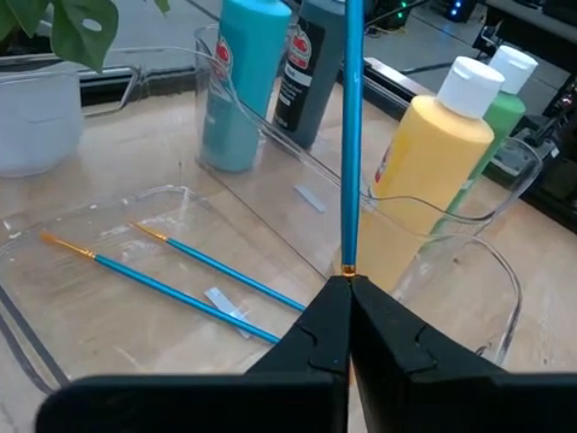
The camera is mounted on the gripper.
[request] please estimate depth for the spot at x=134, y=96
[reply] 40.7 cm
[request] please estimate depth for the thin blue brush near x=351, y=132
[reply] 10.7 cm
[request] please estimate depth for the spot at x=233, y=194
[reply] 33.2 cm
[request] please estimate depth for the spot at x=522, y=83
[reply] 25.2 cm
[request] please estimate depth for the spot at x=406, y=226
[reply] 23.3 cm
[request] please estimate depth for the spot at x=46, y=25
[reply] 19.4 cm
